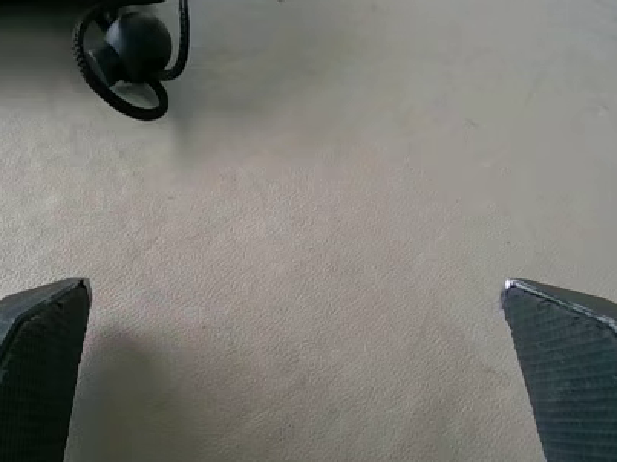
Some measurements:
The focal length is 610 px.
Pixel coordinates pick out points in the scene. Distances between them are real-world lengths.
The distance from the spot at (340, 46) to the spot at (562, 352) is 4.1 inches.
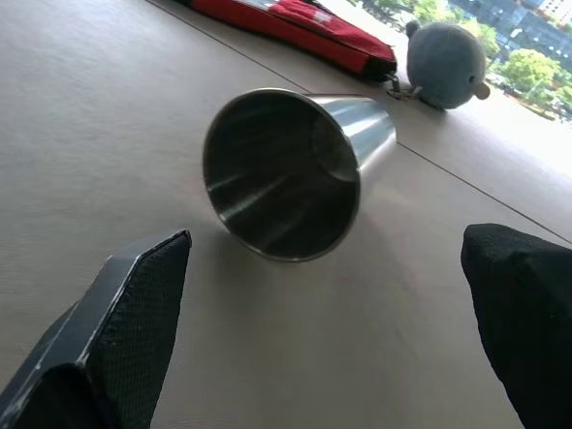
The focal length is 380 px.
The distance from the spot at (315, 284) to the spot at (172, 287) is 3.0 inches.
